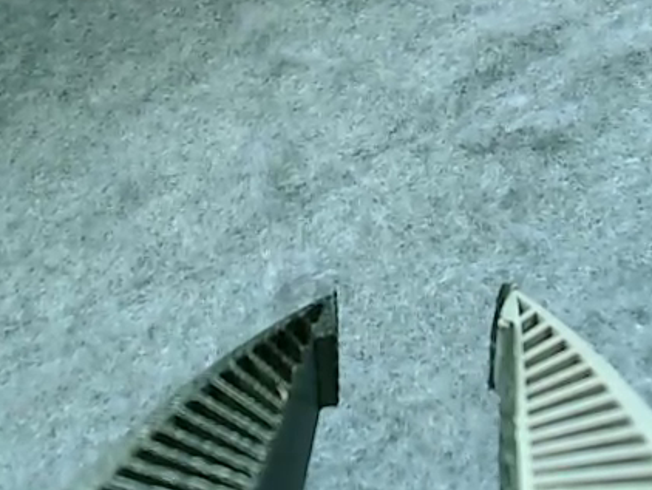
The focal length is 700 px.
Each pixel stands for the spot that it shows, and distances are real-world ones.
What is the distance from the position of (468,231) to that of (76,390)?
0.117 m

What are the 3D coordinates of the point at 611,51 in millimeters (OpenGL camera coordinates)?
(83, 56, -197)

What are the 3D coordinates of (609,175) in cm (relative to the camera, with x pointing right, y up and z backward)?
(7.5, 1.8, -18.1)

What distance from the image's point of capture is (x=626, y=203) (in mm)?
176

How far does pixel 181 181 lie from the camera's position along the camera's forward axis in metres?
0.222

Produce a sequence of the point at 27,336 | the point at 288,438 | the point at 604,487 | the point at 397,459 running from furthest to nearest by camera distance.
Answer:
the point at 27,336
the point at 397,459
the point at 288,438
the point at 604,487

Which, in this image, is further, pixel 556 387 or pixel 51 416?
pixel 51 416

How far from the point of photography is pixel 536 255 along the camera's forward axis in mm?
178

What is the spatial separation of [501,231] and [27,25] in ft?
0.684

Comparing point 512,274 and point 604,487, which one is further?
point 512,274

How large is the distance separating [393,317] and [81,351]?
91mm

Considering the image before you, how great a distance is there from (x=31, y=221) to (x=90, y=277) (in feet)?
0.114

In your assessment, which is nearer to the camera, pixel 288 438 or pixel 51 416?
pixel 288 438

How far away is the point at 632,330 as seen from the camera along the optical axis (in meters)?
0.163

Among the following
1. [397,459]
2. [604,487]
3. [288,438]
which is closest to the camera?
[604,487]

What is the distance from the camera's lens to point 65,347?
0.683 feet

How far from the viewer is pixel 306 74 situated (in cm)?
22.6

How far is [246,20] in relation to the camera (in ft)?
0.804

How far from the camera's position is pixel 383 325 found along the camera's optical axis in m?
0.183

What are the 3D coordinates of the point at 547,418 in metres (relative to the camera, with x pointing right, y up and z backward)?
(0.032, -0.025, -0.100)

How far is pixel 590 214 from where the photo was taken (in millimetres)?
178

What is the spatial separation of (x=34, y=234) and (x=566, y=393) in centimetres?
18.3

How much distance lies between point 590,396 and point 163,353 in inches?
4.99
